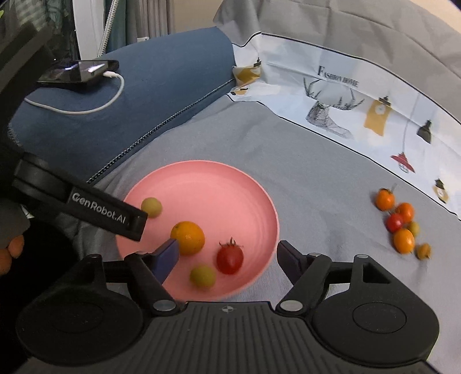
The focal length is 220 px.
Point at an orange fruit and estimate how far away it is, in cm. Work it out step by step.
Position in the image: (189, 235)
Edge pixels: (179, 222), (197, 252)
Span in pixels = √((197 − 179)² + (252 − 222)²) = 35 px
Physical span ≈ 3.9 cm
Depth = focal length × physical span / span in pixels = 220 × 3.9 / 35 = 24.5 cm
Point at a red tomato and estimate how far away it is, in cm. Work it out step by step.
Position in the image: (229, 260)
Edge pixels: (217, 253), (243, 259)
Span in pixels = √((243 − 217)² + (259 − 253)²) = 27 px
Physical span ≈ 2.9 cm
Depth = focal length × physical span / span in pixels = 220 × 2.9 / 27 = 23.6 cm
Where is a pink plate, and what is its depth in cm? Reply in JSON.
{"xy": [213, 195], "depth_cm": 30.0}
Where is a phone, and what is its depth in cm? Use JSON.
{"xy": [71, 74], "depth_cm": 21.5}
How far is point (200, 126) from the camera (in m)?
0.40
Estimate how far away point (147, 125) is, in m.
0.33
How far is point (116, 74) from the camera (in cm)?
22.0
